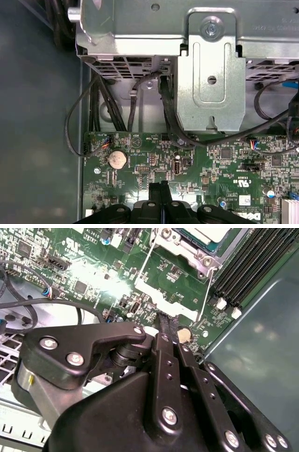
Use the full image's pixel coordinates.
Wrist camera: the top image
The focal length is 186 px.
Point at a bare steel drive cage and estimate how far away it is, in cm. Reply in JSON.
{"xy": [210, 70], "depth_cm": 12.9}
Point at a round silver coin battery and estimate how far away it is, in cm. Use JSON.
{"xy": [116, 159], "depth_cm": 20.5}
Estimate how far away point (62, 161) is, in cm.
16.7
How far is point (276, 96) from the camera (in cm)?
22.5
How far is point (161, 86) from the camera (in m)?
0.149
